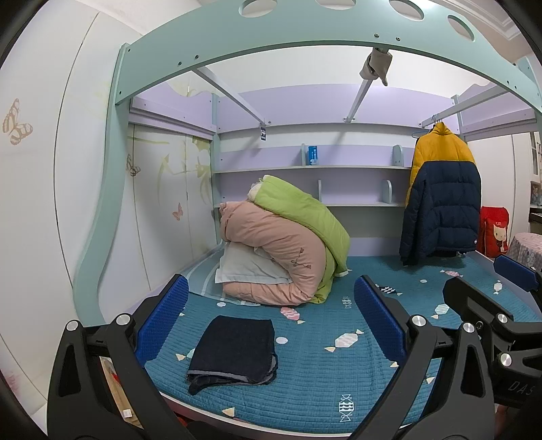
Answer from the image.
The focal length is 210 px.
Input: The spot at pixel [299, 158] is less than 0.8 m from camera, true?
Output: nope
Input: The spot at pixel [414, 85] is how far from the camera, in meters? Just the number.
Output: 1.027
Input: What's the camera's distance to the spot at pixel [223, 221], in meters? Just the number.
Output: 0.995
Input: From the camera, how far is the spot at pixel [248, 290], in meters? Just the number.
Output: 0.891
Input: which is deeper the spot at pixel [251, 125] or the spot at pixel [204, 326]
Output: spot at pixel [251, 125]
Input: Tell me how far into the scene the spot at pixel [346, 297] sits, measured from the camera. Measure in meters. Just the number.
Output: 0.910
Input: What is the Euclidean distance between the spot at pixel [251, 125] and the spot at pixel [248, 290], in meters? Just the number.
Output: 1.093
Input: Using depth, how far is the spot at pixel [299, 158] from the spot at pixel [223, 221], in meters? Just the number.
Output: 0.685
